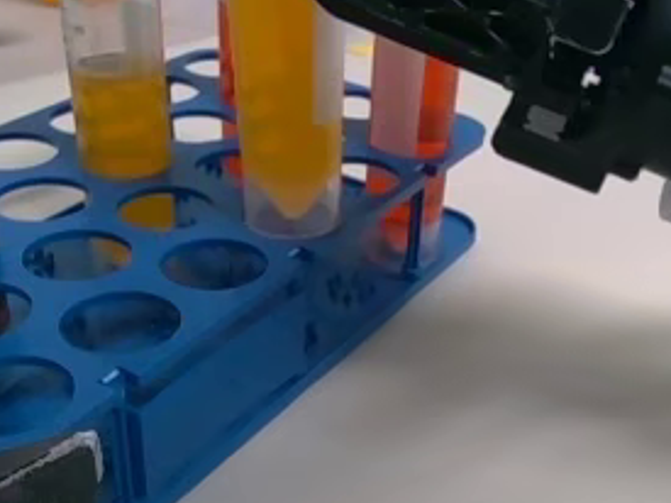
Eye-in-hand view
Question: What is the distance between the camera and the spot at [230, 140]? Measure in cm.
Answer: about 32.5 cm

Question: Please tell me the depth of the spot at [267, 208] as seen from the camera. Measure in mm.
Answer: about 269 mm

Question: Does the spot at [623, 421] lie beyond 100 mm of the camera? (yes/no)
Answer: yes

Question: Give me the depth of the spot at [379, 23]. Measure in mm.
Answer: about 226 mm

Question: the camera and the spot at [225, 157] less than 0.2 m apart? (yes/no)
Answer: no

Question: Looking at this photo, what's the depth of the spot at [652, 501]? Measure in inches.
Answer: about 9.4 in

